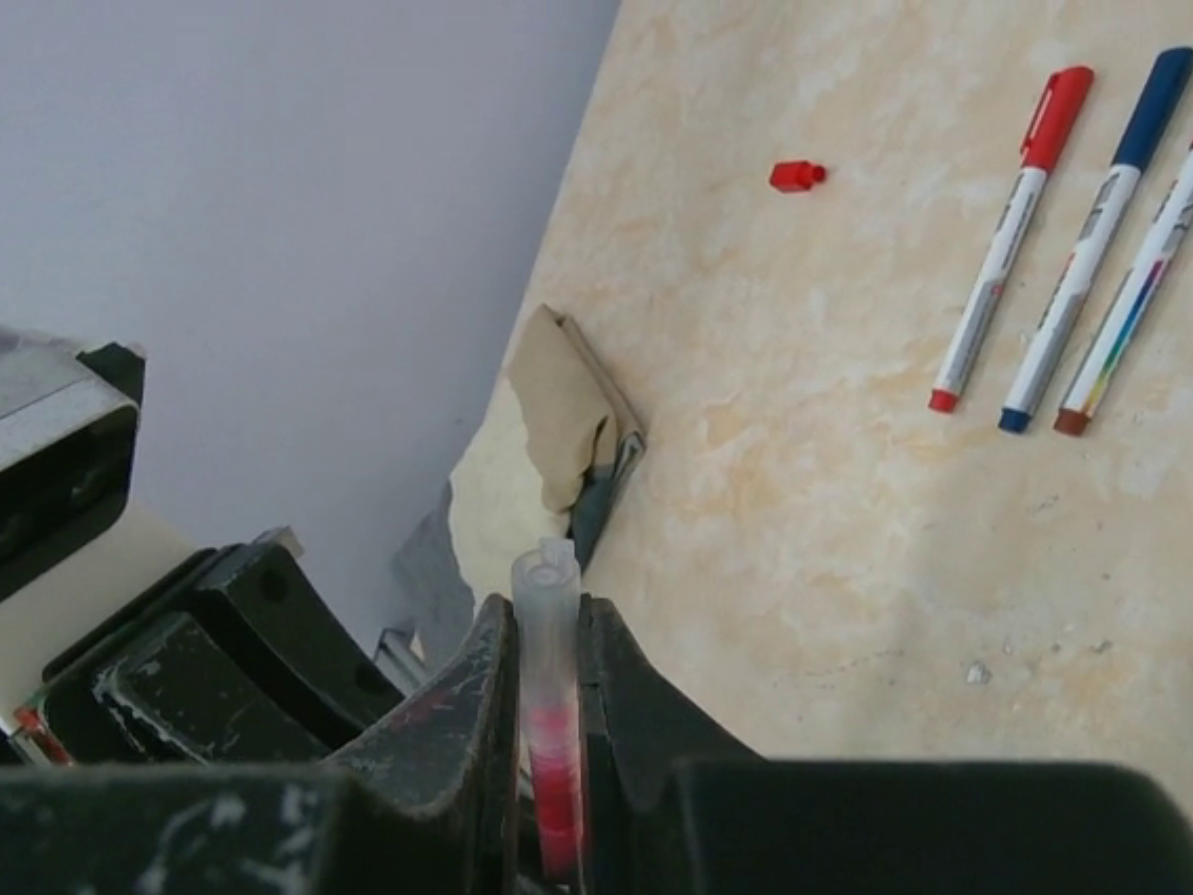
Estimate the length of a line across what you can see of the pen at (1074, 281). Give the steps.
Actual size: about 14.1 cm
Endpoints: (1006, 431), (1181, 48)
Size in pixels = sqrt((1181 - 1006)^2 + (431 - 48)^2) = 421 px
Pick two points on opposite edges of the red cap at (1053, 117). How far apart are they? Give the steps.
Actual size: about 4.0 cm
Endpoints: (1033, 167), (1076, 66)
Size in pixels = sqrt((1076 - 1033)^2 + (167 - 66)^2) = 110 px
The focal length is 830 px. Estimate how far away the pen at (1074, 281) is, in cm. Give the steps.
Distance from the camera = focal length * actual size / size in pixels = 830 * 14.1 / 421 = 27.8 cm
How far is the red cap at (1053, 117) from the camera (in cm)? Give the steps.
Distance from the camera = focal length * actual size / size in pixels = 830 * 4.0 / 110 = 30.2 cm
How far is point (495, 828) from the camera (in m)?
0.086
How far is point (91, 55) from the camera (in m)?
0.602
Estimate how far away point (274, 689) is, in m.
0.186
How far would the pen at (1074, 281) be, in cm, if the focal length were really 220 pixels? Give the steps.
Distance from the camera = focal length * actual size / size in pixels = 220 * 14.1 / 421 = 7.4 cm
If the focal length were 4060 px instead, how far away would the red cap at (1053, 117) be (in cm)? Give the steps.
Distance from the camera = focal length * actual size / size in pixels = 4060 * 4.0 / 110 = 147.6 cm
